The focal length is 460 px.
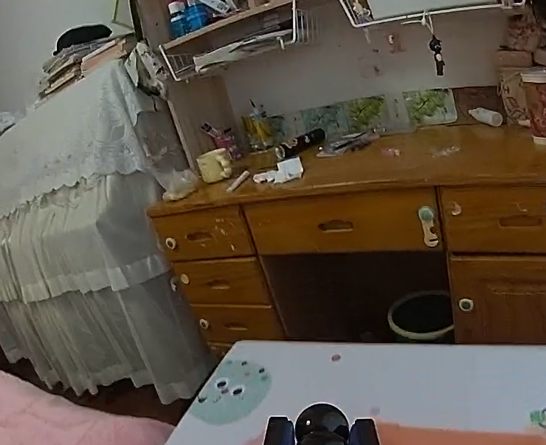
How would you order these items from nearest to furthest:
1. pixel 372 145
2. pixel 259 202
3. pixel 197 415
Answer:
pixel 197 415, pixel 259 202, pixel 372 145

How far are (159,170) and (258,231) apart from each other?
455 mm

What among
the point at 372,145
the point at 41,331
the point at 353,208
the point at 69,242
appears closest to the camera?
the point at 353,208

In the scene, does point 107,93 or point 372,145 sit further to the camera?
point 107,93

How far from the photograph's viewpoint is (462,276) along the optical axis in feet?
3.127

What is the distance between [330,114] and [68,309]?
3.973ft

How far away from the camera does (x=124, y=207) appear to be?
1.403m

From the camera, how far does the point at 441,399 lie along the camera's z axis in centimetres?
44.9

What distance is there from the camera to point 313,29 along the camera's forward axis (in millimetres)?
1380

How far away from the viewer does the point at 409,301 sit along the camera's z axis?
1387mm

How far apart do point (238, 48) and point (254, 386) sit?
91.7 cm

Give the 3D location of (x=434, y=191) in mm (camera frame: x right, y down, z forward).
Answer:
(332, -73, 907)

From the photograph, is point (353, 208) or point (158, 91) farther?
point (158, 91)

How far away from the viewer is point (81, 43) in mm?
1512

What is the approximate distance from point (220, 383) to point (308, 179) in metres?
0.622

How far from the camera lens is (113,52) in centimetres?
141.7

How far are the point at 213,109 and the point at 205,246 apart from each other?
560 mm

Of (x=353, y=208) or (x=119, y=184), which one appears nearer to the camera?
(x=353, y=208)

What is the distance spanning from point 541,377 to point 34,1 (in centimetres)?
244.9

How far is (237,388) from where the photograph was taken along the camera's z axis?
22.72 inches

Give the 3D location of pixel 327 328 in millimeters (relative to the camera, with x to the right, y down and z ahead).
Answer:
(182, 349, 1462)

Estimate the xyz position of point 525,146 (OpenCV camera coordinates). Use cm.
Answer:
(58.0, -20.5, 94.3)

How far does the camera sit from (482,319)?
38.28 inches
